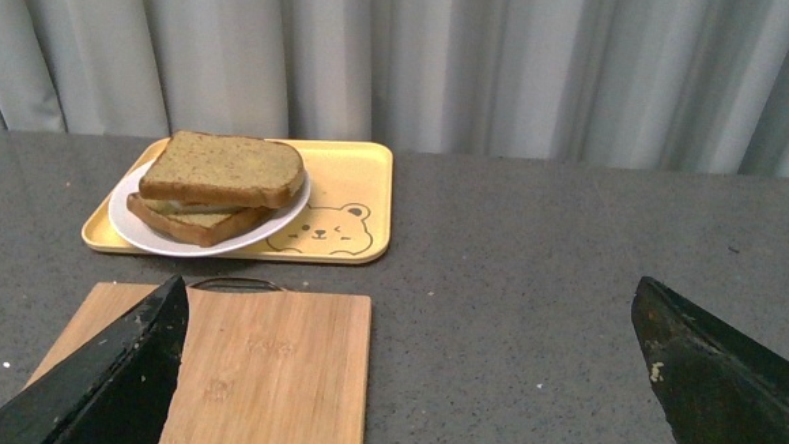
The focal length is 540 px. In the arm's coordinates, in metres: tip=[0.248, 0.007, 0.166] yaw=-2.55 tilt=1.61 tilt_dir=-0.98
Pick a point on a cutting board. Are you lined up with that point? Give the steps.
Cutting board: at (259, 380)
Spot straight below the gripper: below the image
Gap right in the image: about -0.081 m
Gap up in the image: about 0.187 m
Image right, in the arm's axes = (cos(yaw), sin(yaw)) = (cos(-2.55), sin(-2.55)) = (-0.830, -0.558)
Image up, in the arm's axes = (-sin(yaw), cos(yaw)) = (0.558, -0.830)
Move = gap right * image right + gap up * image up = -0.081 * (-0.830, -0.558) + 0.187 * (0.558, -0.830) = (0.172, -0.110) m
Target = tip + move = (0.248, 0.007) + (0.172, -0.110) = (0.420, -0.103) m
Length of the move = sqrt(0.172^2 + (-0.110)^2) = 0.204 m
Lined up (within 0.02 m)? 0.204 >= 0.02, so no
